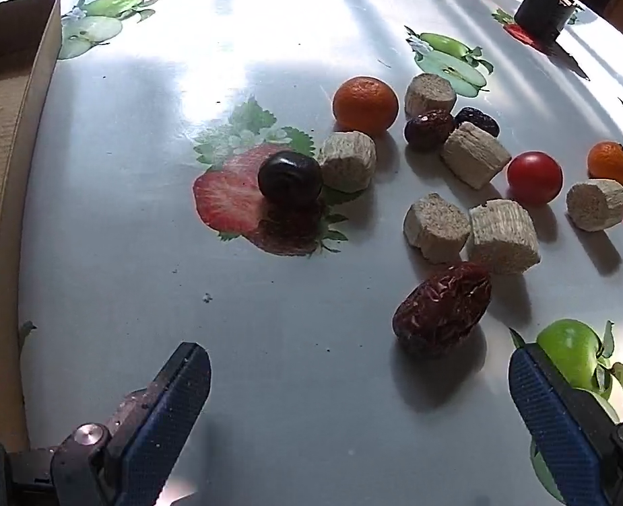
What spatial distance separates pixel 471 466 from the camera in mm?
125

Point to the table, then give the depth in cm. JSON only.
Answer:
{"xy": [296, 486], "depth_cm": 11.5}

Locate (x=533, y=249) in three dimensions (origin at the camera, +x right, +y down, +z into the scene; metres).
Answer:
(0.090, -0.001, 0.151)

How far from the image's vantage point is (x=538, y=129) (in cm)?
24.6

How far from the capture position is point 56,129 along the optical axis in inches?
6.69

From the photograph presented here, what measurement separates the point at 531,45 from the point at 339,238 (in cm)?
33.5

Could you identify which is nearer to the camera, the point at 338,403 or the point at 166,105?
the point at 338,403

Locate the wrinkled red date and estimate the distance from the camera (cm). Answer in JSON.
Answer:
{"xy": [442, 309], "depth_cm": 13.0}

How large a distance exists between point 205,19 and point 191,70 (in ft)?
0.21

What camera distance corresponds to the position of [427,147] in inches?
7.76

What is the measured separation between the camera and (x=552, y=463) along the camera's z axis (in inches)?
2.95

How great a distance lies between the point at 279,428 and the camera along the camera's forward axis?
125 millimetres

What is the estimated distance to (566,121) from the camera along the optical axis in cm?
26.4

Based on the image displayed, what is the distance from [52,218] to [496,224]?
18.3 cm

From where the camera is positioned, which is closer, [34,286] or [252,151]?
[34,286]

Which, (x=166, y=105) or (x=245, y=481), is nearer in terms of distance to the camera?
(x=245, y=481)

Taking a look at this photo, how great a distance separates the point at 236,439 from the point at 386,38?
10.59 inches

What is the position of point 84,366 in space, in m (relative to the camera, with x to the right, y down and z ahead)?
(-0.077, 0.039, 0.121)

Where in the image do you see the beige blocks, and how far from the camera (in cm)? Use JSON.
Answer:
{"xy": [502, 236], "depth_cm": 15.2}

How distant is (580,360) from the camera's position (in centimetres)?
15.5
